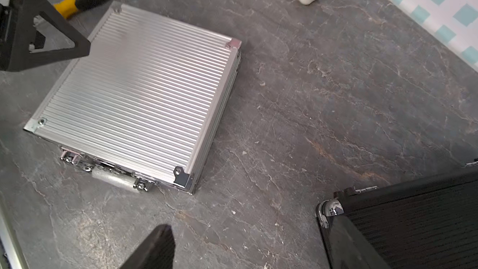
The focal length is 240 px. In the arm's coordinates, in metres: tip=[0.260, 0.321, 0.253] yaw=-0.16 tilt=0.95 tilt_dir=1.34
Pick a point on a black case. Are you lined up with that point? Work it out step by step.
Black case: at (469, 232)
Spot straight below the gripper: (232, 243)
Offset right in the image: about 0.262 m
Offset up in the image: about 0.011 m
Image right, in the arm's axes = (cos(yaw), sin(yaw)) = (cos(-0.16), sin(-0.16)) = (0.987, -0.159)
Image up, in the arm's axes = (-sin(yaw), cos(yaw)) = (0.159, 0.987)
Move = offset right * image right + offset up * image up = 0.262 * (0.987, -0.159) + 0.011 * (0.159, 0.987) = (0.260, -0.031) m
New position = tip + move = (0.260, 0.321) + (0.260, -0.031) = (0.520, 0.290) m
Distance to move = sqrt(0.260^2 + (-0.031)^2) = 0.262 m
Lined up (within 0.02 m)? 0.262 >= 0.02, so no
